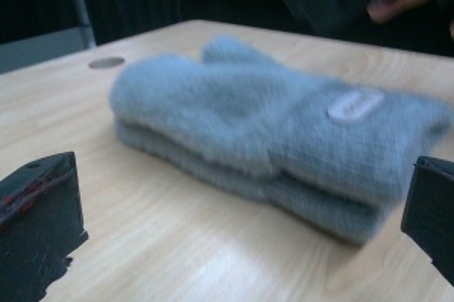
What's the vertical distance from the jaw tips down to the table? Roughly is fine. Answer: 7 cm
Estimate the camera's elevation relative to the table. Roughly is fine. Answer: 14 cm
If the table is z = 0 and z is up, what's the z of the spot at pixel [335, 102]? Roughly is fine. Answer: 6 cm
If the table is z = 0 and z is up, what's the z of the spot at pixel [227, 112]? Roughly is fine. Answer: 5 cm
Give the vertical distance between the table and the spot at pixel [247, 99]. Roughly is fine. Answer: 6 cm
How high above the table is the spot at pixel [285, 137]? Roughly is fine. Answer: 5 cm
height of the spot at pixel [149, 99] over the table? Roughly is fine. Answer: 5 cm
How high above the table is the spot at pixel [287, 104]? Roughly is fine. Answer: 6 cm
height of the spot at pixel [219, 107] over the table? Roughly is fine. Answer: 5 cm
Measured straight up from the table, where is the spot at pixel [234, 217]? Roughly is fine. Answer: 0 cm
